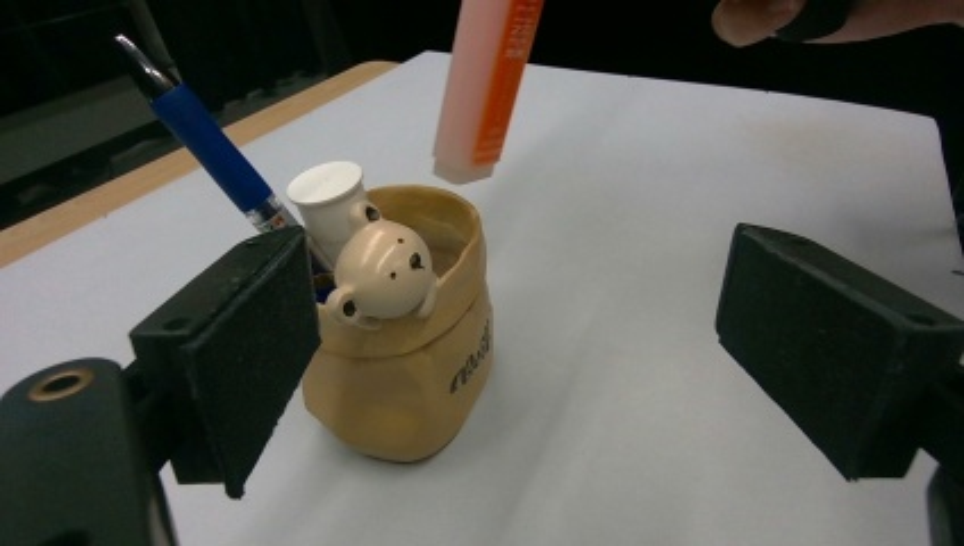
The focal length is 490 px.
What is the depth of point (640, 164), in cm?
36.1
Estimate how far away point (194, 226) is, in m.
0.333
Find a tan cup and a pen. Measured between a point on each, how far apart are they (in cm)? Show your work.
Tan cup: pixel (392, 381), depth ~ 16.3 cm
Pen: pixel (178, 108), depth ~ 13.5 cm
Gap in the image plane ~ 9.8 cm
Depth gap = 16.3 - 13.5 = 2.8 cm
Total distance = sqrt(gap in the image plane**2 + depth gap**2) = sqrt(9.8**2 + 2.8**2) = 10.2 cm
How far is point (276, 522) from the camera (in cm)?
17.8
